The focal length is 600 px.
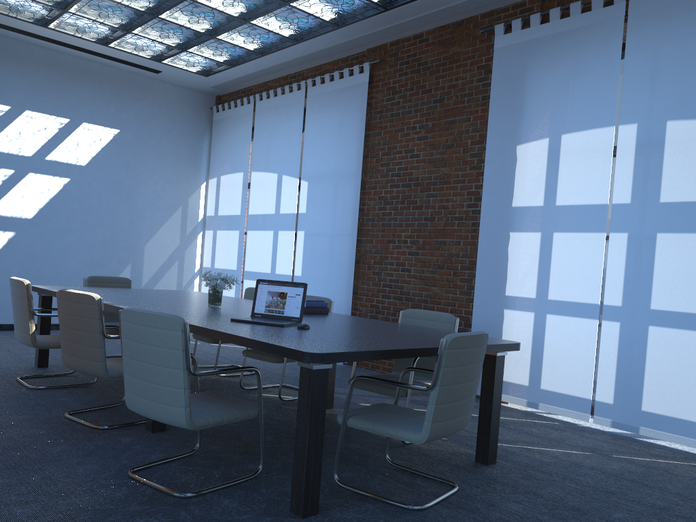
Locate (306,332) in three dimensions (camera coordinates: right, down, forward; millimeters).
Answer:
(-247, 282, 3620)

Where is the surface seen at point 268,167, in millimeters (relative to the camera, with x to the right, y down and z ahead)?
(-1189, -1749, 8965)

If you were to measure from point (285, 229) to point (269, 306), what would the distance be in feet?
15.0

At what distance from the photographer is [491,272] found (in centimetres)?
604

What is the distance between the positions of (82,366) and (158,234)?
600 cm

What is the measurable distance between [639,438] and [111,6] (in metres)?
7.08

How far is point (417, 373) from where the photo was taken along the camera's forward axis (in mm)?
4750

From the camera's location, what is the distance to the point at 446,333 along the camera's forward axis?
4.21 metres

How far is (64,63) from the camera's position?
28.4ft

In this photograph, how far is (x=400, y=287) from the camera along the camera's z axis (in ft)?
23.1

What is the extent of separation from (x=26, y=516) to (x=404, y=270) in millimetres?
4942

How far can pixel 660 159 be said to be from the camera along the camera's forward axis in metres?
4.90

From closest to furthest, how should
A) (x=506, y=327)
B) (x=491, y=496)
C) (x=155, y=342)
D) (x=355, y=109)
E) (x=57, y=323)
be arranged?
(x=155, y=342)
(x=491, y=496)
(x=506, y=327)
(x=355, y=109)
(x=57, y=323)

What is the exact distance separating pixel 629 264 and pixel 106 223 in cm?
739

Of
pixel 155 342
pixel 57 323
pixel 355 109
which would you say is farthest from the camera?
pixel 57 323

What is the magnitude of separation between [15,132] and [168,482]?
699cm

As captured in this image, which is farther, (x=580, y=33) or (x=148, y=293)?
(x=148, y=293)

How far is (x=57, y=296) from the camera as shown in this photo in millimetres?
4232

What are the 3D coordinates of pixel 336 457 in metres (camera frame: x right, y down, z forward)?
(-0.06, 0.95, 3.32)

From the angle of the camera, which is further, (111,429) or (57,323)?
(57,323)

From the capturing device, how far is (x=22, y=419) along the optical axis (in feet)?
13.7

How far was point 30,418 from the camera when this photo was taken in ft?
13.8
